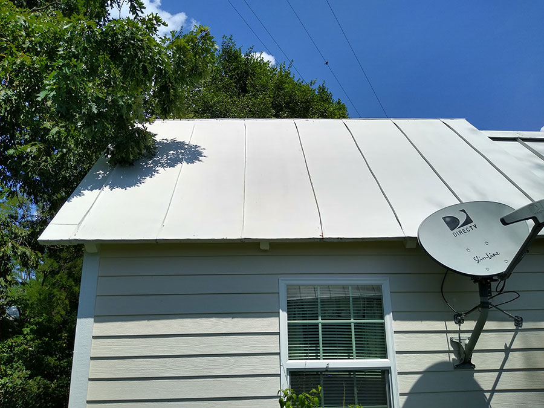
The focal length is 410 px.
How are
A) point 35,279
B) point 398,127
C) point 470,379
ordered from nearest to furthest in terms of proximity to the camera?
point 470,379 < point 398,127 < point 35,279

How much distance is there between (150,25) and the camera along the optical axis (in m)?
4.85

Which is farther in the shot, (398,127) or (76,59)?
(398,127)

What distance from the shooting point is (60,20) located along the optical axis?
4809mm

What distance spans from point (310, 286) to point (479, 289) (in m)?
1.52

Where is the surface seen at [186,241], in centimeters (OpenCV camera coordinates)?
(-81, 35, 385)

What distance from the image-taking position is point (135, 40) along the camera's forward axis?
15.4 feet

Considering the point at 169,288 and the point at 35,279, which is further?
the point at 35,279

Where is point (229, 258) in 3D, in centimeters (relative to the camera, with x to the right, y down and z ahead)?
(-42, 54, 407)

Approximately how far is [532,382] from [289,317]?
2378mm

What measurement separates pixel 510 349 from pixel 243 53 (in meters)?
17.1

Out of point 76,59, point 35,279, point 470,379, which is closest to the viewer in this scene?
point 470,379

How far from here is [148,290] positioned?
396 centimetres

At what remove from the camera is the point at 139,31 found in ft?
15.5

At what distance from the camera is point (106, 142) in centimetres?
505

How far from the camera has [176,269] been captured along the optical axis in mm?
4035

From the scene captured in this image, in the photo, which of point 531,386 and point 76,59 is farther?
point 76,59

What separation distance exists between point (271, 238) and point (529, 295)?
266 cm

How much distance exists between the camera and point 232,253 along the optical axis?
161 inches

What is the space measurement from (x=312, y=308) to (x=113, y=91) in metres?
3.37

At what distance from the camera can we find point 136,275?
4012 mm

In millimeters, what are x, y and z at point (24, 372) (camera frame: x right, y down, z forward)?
(-4340, 2947, 7148)

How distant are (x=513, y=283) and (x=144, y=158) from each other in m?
4.43
